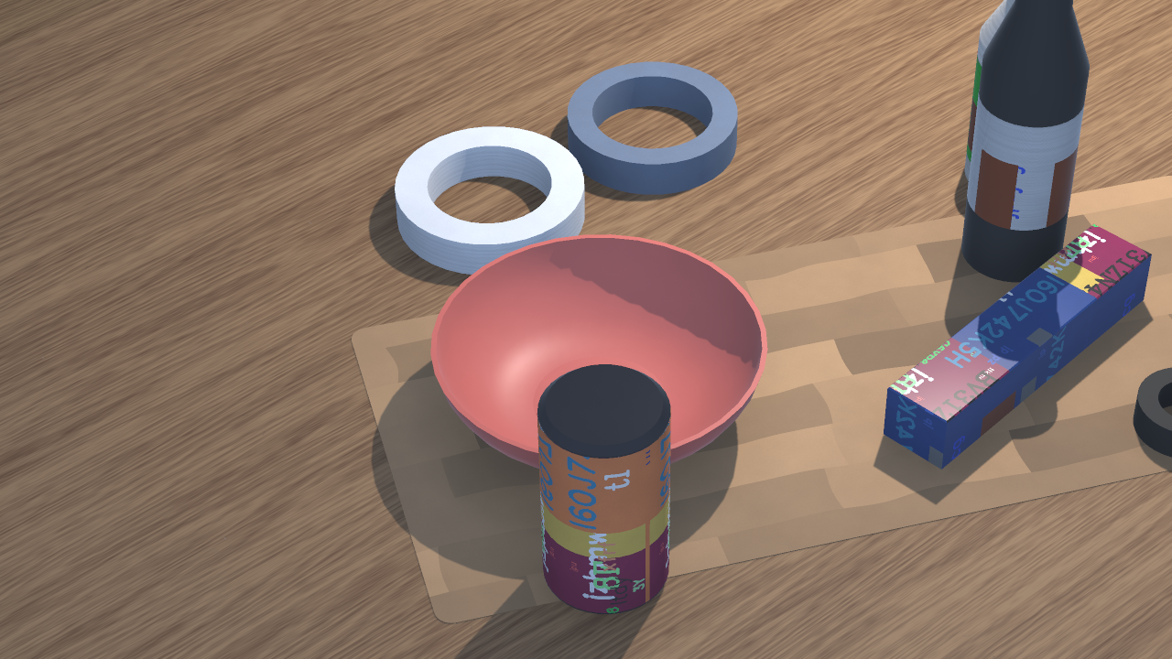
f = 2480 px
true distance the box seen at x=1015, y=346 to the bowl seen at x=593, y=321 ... 0.8 feet
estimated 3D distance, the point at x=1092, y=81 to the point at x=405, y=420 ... 1.8 feet
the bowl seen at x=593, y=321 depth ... 4.7 feet
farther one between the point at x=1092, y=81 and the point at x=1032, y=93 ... The point at x=1092, y=81
